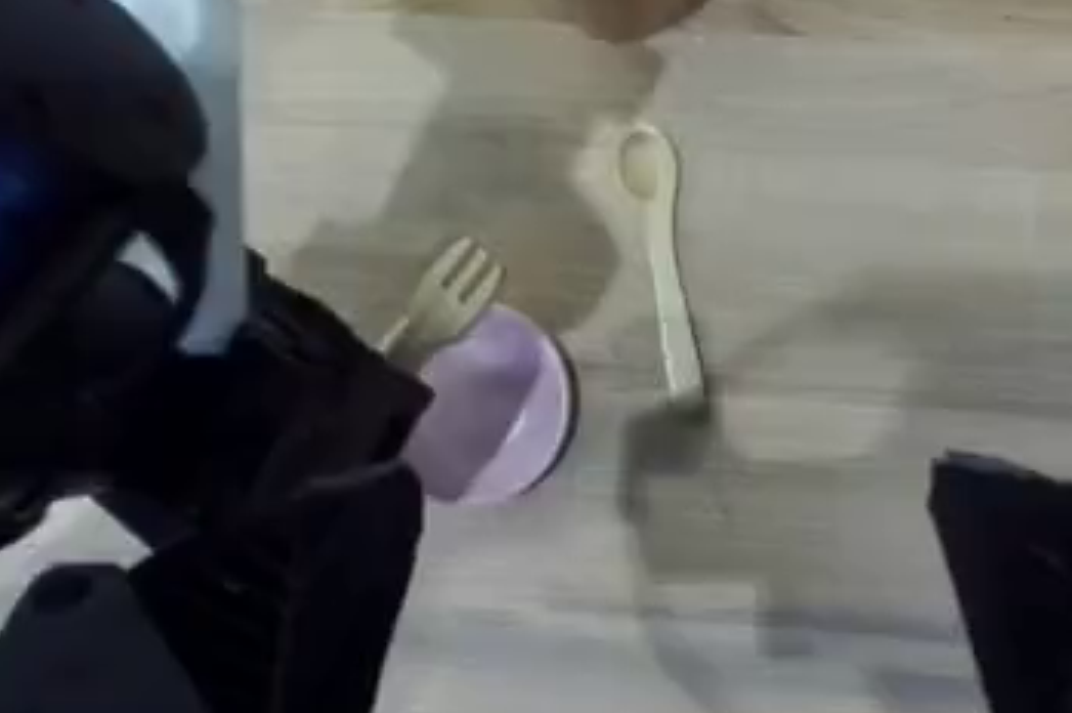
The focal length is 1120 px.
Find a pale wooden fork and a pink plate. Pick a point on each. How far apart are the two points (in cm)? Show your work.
Pale wooden fork: at (459, 284), depth: about 42.9 cm
Pink plate: at (492, 431), depth: about 43.4 cm
Difference in the image plane: about 5.8 cm
Depth difference = 43.4 - 42.9 = 0.5 cm
Total distance = sqrt(difference in the image plane^2 + depth difference^2) = sqrt(5.8^2 + 0.5^2) = 5.8 cm
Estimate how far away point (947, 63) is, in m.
0.420
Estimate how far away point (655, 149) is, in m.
0.429
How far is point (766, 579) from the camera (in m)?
0.433
